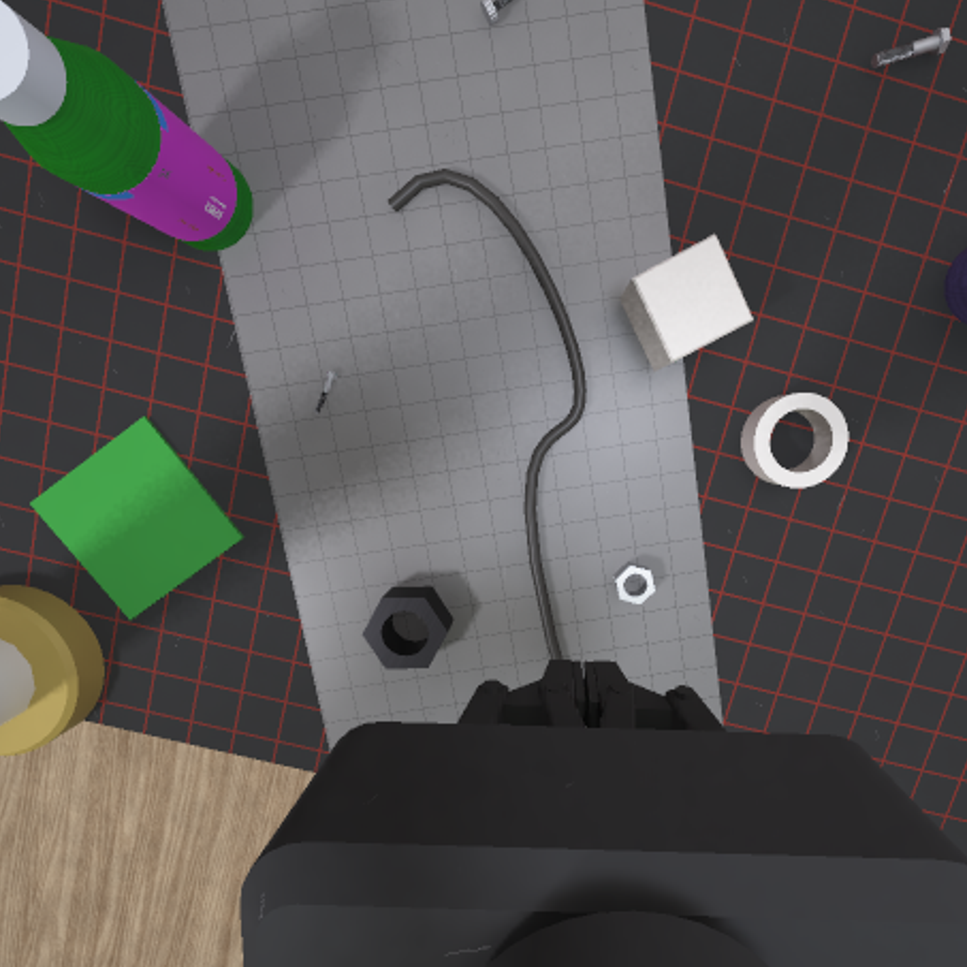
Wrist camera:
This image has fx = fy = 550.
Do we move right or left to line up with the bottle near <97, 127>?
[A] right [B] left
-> B
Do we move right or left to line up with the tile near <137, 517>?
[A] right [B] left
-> B
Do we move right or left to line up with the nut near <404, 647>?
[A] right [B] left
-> B
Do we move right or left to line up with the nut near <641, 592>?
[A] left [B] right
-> B
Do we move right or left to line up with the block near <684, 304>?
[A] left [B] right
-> B
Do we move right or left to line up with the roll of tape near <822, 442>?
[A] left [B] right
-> B
